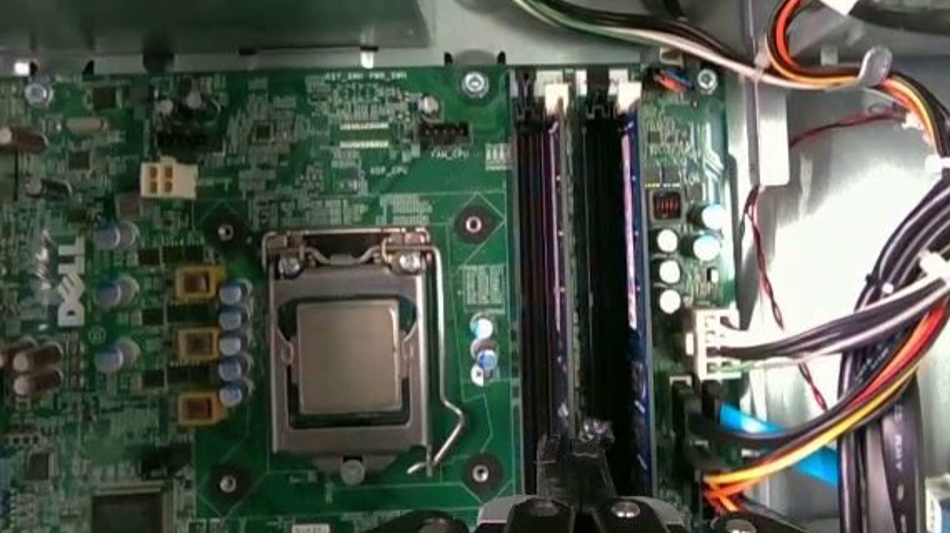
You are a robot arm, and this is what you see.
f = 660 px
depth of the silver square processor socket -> 19.4 cm
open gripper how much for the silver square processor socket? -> 3.1 cm
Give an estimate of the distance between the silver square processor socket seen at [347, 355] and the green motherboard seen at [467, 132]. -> 7.5 cm
